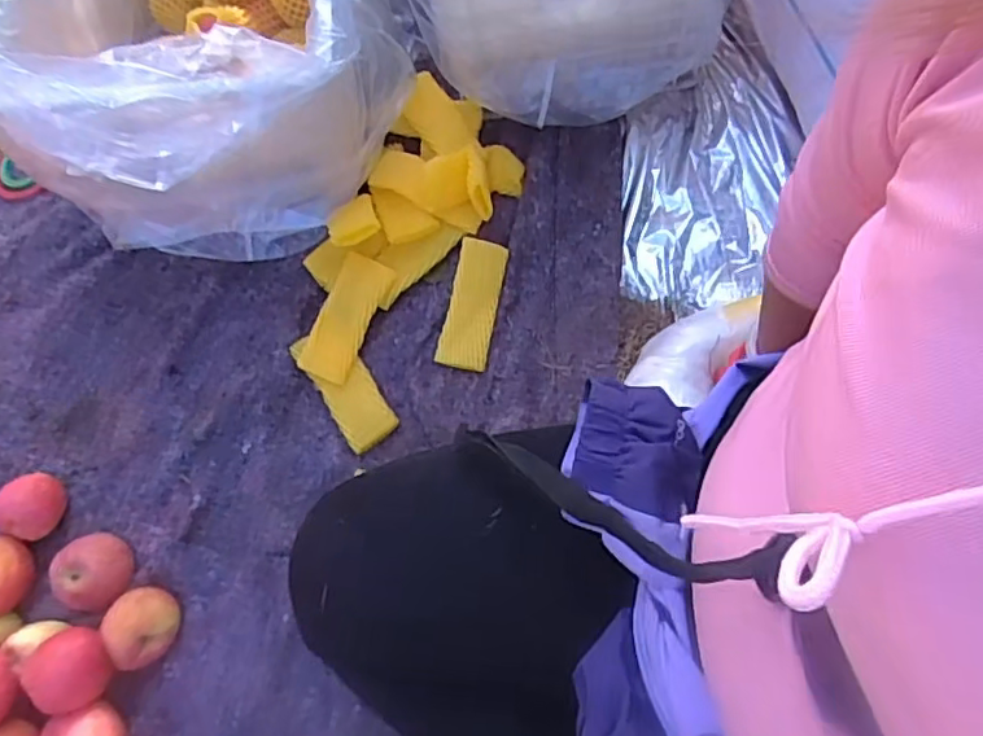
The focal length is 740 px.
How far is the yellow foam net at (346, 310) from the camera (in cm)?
87.5
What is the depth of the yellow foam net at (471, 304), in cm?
88.6
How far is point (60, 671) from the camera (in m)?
0.688
